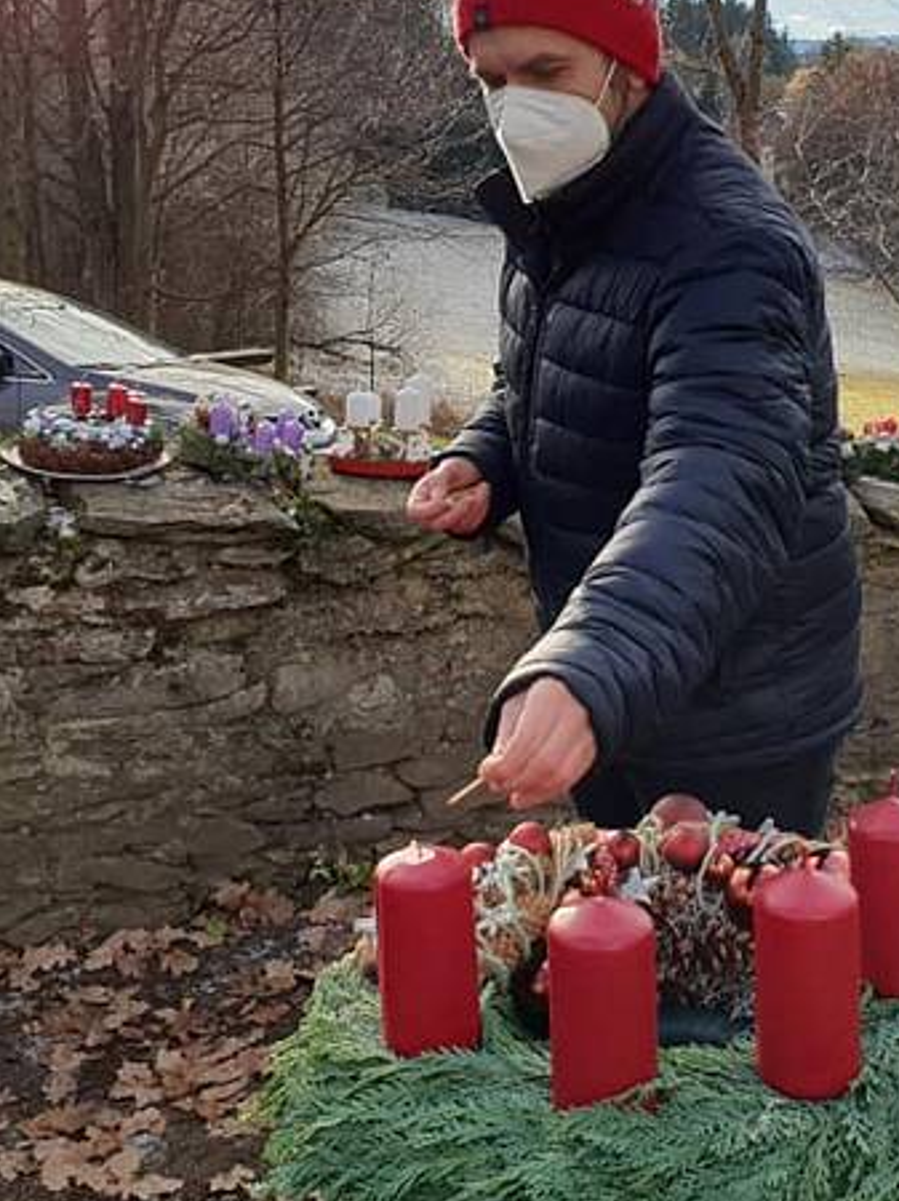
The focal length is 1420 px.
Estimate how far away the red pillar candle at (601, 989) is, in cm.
116.3
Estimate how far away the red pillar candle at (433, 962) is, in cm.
126.0
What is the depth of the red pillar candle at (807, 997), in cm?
115.6
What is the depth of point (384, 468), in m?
3.840
